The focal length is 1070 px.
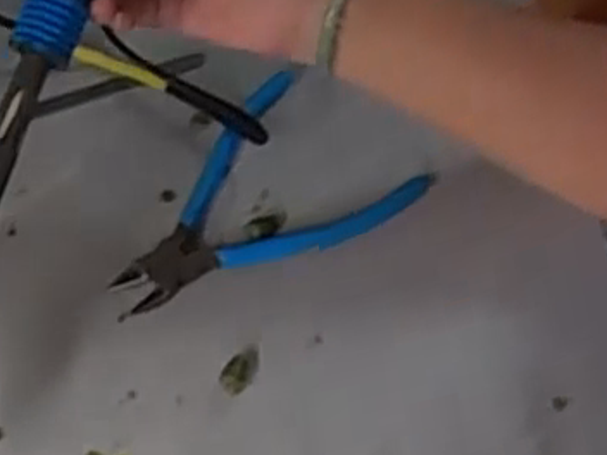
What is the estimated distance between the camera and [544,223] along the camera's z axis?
0.51 meters

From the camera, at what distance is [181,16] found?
1.506ft

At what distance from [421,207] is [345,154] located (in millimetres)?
47

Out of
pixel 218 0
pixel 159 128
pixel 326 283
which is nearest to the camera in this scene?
pixel 218 0

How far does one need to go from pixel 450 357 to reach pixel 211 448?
0.11 metres

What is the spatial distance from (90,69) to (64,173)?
0.234ft

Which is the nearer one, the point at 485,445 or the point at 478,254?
the point at 485,445

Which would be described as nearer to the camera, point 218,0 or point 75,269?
point 218,0

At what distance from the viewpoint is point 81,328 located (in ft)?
1.57

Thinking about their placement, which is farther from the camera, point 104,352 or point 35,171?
point 35,171

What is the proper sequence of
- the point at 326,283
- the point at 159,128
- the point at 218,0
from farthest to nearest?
the point at 159,128 → the point at 326,283 → the point at 218,0

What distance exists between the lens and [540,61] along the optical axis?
50.8cm

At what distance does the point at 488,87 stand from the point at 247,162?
0.12 metres

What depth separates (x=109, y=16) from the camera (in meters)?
0.42

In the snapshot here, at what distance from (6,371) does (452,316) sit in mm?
198

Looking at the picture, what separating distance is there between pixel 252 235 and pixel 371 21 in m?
0.12

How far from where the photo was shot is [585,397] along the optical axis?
1.502 feet

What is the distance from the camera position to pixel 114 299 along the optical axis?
0.48 meters

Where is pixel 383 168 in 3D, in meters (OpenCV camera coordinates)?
(0.039, -0.029, 0.523)

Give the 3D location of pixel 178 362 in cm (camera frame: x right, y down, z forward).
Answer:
(-5.5, 5.9, 47.0)

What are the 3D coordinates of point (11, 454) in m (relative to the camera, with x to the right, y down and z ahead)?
(-0.122, 0.095, 0.448)

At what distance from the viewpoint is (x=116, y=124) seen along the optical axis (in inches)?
21.57

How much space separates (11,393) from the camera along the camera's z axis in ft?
1.52
